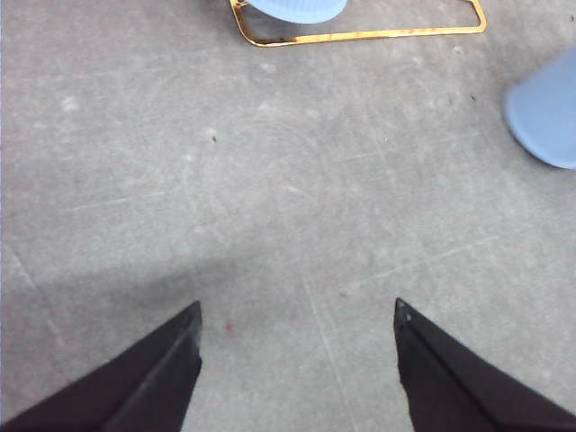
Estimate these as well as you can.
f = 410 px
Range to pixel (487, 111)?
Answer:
I'd say 0.334 meters.
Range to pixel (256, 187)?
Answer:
I'd say 0.249 meters.
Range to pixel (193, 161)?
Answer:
I'd say 0.243 meters.
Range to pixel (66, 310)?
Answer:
I'd say 0.197 meters.
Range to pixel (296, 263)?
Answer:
I'd say 0.241 meters.
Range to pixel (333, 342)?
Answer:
I'd say 0.232 meters.
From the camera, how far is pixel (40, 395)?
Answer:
It's 0.182 meters away.
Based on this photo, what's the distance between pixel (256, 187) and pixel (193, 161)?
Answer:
About 0.041 meters.
